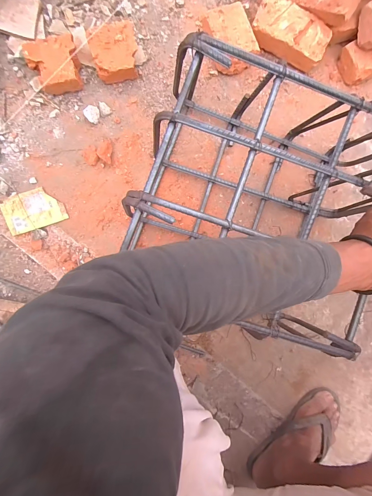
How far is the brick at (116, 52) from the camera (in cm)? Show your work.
Edge pixels: (113, 22), (113, 84)
Real size ≈ 11.8 cm
Size in pixels = 84 − 22 = 62 px
Focal length ≈ 260 px
Depth = focal length × real size ÷ size in pixels = 260 × 11.8 ÷ 62 = 49.5 cm
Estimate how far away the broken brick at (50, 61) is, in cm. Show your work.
Edge pixels: (48, 36), (63, 94)
Real size ≈ 10.8 cm
Size in pixels = √((63 − 48)² + (94 − 36)²) = 60 px
Depth = focal length × real size ÷ size in pixels = 260 × 10.8 ÷ 60 = 46.8 cm
